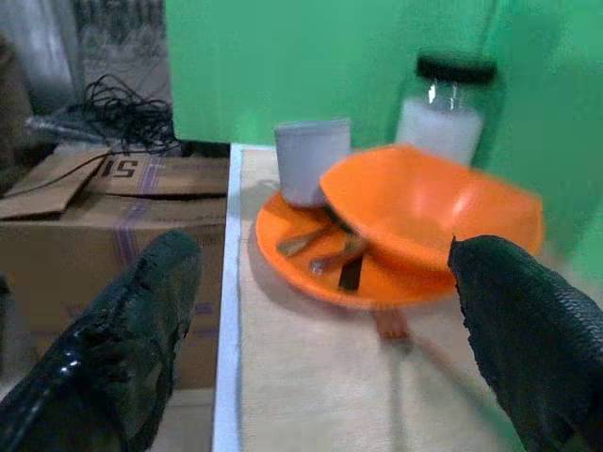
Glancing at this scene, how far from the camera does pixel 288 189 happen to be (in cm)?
37.4

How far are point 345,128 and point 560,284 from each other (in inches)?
12.40

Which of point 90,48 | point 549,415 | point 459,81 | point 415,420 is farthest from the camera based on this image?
point 90,48

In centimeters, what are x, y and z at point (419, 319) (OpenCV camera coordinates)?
(9.0, 7.4, 29.4)

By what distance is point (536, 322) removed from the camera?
6.6 centimetres

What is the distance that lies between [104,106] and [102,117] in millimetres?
69

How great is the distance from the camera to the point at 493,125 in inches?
18.13

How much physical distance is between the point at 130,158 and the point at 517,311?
0.961 meters

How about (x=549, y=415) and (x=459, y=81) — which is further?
(x=459, y=81)

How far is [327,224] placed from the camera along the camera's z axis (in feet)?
1.272

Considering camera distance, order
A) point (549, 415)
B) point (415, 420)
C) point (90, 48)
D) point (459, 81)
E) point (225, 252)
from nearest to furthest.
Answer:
point (549, 415), point (415, 420), point (225, 252), point (459, 81), point (90, 48)

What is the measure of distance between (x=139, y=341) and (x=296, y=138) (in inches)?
11.76

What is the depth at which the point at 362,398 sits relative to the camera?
236 mm

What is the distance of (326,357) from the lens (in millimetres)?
260

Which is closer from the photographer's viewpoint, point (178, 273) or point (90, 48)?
point (178, 273)

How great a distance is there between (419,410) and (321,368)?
0.065 metres

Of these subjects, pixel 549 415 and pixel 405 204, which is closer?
pixel 549 415

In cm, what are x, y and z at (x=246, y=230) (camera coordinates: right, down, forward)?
(-5.7, 0.7, 38.3)

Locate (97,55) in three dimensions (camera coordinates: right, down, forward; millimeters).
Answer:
(-602, -495, 1106)

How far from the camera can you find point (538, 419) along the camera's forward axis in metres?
0.067

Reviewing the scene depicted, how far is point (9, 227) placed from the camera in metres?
0.714

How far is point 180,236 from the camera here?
9.2cm

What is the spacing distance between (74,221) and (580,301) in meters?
0.821
